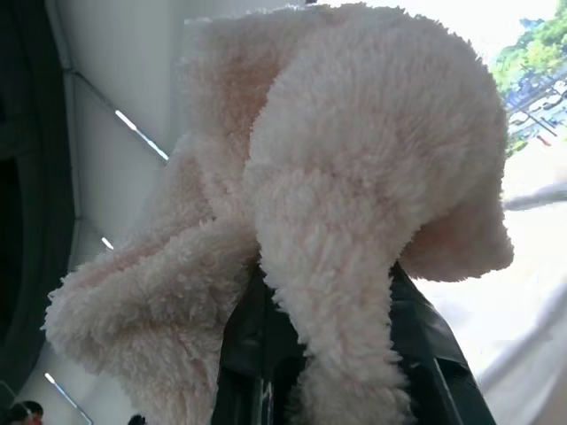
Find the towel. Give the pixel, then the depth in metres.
[354, 177], 0.062 meters
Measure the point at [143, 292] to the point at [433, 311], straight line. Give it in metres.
As the crow flies, the point at [143, 292] to the point at [433, 311] is 0.058 meters.
